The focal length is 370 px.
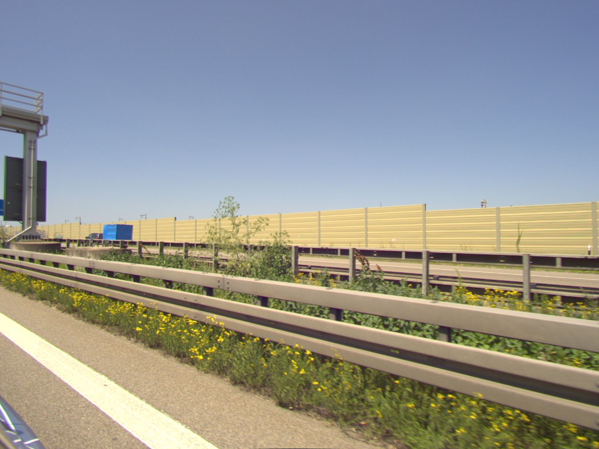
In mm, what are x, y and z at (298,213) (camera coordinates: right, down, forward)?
(-80, -1002, 36100)

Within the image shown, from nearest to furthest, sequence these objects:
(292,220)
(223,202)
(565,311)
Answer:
(565,311), (223,202), (292,220)

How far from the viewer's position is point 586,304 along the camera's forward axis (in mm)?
4120

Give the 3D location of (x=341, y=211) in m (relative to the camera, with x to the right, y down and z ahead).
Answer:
(3.74, -1.14, 32.80)

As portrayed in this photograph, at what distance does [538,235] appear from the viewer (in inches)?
911

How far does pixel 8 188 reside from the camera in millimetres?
16025

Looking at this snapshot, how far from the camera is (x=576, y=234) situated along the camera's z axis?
863 inches

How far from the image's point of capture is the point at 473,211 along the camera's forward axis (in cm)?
2569

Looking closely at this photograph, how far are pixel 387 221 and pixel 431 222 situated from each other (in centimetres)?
361

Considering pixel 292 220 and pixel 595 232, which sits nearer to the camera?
pixel 595 232

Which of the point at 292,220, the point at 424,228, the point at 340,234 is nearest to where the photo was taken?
the point at 424,228

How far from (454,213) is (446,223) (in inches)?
34.0

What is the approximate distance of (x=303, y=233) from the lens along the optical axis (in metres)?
35.7

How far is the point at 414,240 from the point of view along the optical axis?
93.1ft

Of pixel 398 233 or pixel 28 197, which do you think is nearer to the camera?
pixel 28 197

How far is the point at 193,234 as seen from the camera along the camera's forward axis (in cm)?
4782

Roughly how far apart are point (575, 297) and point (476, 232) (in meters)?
22.6

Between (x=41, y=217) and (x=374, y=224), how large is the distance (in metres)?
22.5

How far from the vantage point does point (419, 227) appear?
1107 inches

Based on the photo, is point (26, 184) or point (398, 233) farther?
point (398, 233)

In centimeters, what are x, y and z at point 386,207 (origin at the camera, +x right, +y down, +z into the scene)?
(701, -128, 2992)

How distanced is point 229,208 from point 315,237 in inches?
1072

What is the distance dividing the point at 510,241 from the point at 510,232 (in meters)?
0.59
